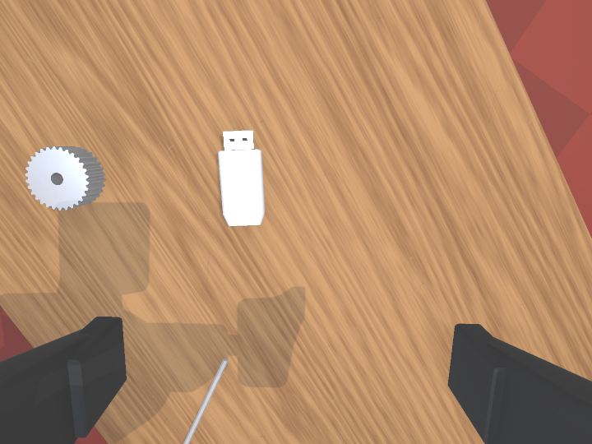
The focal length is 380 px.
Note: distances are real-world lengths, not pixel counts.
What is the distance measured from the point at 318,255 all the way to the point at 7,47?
17.8cm

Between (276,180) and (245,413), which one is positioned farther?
(245,413)

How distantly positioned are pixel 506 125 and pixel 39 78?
22.5 centimetres

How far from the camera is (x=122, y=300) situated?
0.670 feet

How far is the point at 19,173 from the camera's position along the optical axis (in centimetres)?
19.1

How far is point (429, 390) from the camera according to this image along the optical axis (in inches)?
8.40

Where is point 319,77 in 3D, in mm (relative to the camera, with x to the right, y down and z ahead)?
(11, -68, 181)

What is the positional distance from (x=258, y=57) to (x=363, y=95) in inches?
2.06

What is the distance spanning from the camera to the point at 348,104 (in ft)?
0.601

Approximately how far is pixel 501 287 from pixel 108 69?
0.737ft

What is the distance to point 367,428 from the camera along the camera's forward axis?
0.717 ft

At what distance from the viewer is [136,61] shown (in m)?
0.180

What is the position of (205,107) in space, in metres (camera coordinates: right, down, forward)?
(-0.044, -0.055, 0.184)

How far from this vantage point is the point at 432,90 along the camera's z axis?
182 millimetres

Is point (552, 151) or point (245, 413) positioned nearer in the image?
point (552, 151)

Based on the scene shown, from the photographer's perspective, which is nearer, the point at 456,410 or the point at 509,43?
the point at 509,43

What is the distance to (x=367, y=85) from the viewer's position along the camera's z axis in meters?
0.181
